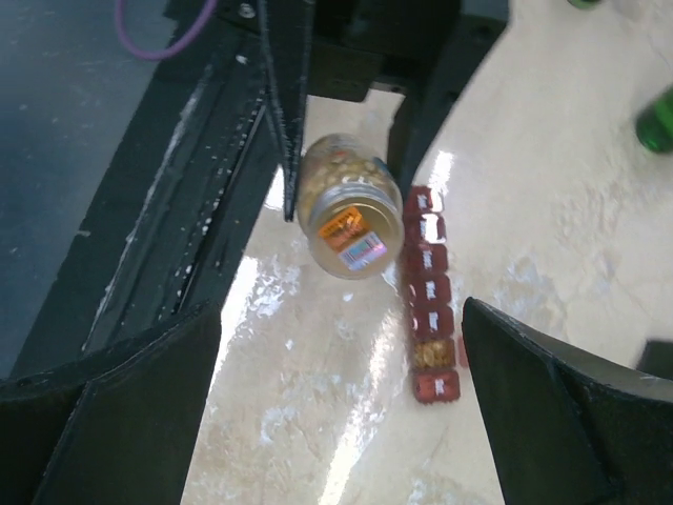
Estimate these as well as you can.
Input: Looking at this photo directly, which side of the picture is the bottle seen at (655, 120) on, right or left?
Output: Right
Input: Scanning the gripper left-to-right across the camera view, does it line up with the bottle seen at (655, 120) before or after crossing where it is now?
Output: After
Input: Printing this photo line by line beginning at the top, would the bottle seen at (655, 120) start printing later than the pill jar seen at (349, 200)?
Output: No
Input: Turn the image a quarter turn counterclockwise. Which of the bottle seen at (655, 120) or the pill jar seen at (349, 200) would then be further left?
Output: The bottle
